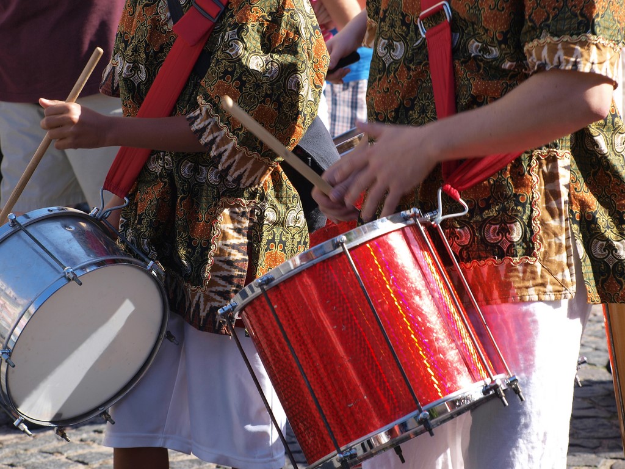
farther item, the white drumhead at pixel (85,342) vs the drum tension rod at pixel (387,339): The white drumhead
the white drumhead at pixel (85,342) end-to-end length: 1.0 ft
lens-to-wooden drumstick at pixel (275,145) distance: 5.2 ft
